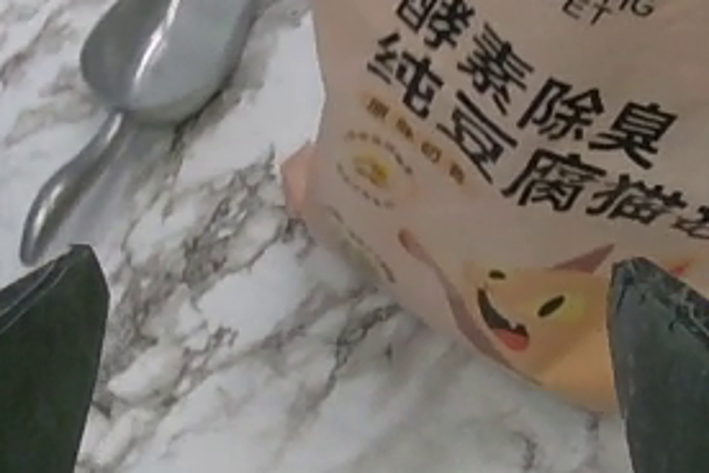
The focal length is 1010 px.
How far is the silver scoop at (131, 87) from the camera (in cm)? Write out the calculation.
Physical size ~ 6.9 cm
Endpoints: (86, 42), (171, 128)
Size in pixels = sqrt((171 - 86)**2 + (128 - 42)**2) = 121 px
Depth = focal length * physical size / size in pixels = 1010 * 6.9 / 121 = 57.6 cm
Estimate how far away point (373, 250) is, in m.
0.448
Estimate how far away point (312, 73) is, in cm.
58.9
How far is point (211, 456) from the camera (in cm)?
48.9
